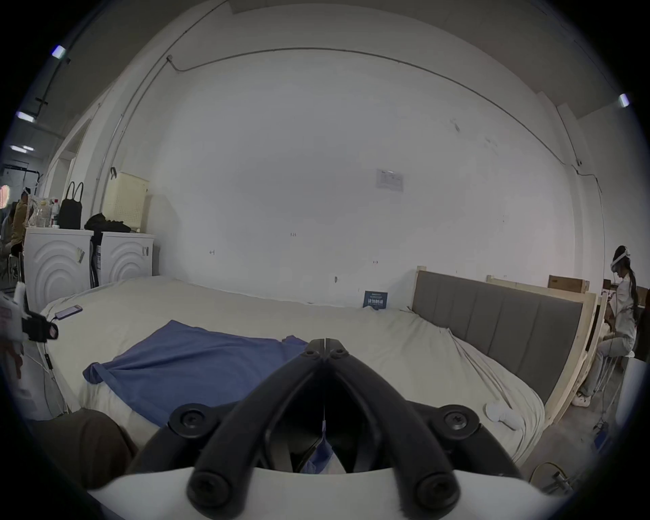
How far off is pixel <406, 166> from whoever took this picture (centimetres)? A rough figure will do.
That's 136 cm.
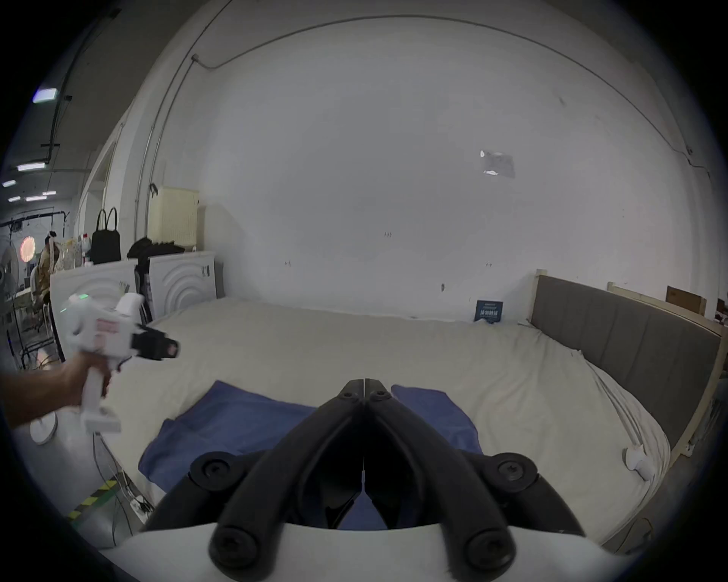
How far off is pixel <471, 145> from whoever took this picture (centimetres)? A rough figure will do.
That's 102 cm.
